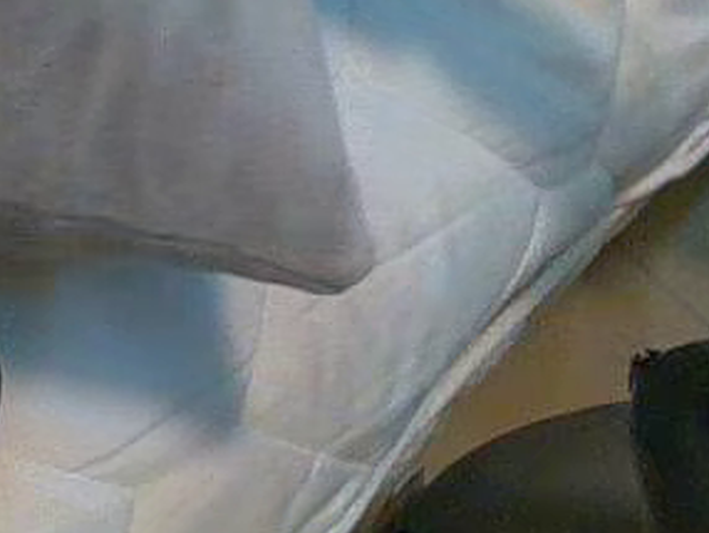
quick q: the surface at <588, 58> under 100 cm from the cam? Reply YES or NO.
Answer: YES
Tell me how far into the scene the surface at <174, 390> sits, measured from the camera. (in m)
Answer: 0.264 m or so.
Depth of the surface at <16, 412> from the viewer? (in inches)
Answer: Somewhere near 9.3 in.
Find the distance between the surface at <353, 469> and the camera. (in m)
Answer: The surface at <353, 469> sits about 0.323 m away.
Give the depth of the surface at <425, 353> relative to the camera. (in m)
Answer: It's about 0.335 m away.
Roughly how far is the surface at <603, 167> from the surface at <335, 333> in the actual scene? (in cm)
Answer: Around 15.2 cm.
